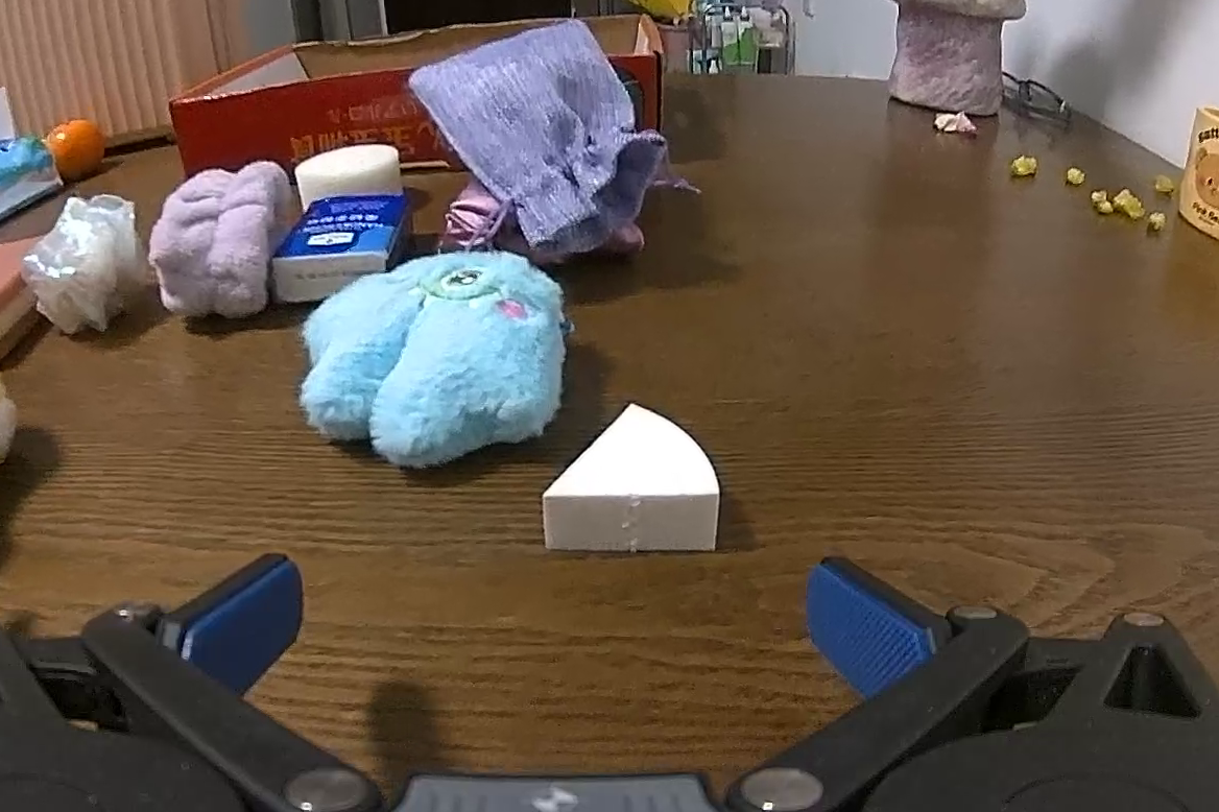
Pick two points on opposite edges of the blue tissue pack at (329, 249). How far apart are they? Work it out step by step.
Physical size ≈ 5.7 cm
Edges: (277, 252), (405, 245)
Apparent size = √((405 - 277)² + (252 - 245)²) = 128 px
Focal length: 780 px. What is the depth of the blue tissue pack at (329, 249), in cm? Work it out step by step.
Distance = focal length · physical size / apparent size = 780 · 5.7 / 128 = 34.7 cm
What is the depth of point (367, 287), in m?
0.258
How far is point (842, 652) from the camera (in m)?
0.119
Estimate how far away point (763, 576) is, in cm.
18.9
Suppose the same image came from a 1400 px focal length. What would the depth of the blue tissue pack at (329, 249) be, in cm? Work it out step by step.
Distance = focal length · physical size / apparent size = 1400 · 5.7 / 128 = 62.3 cm
